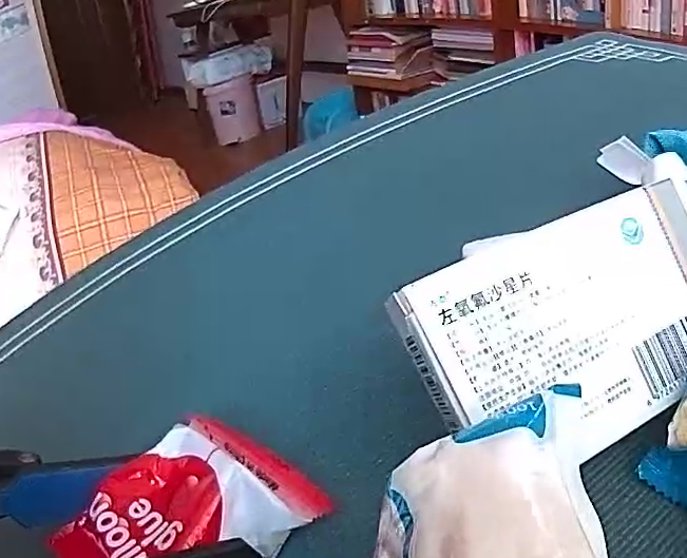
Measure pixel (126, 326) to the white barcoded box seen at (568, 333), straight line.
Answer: 9.1 inches.
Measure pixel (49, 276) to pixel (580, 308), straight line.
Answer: 49.8 inches.
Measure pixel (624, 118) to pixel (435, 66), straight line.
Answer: 70.8 inches.
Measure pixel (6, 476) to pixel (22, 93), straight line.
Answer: 156.4 inches.
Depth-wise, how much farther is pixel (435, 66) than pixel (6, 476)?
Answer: 75.1 inches.
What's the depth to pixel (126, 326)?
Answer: 12.6 inches.
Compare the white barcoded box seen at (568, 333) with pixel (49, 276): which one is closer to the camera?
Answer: The white barcoded box seen at (568, 333).
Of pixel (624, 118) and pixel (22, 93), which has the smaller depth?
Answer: Pixel (624, 118).
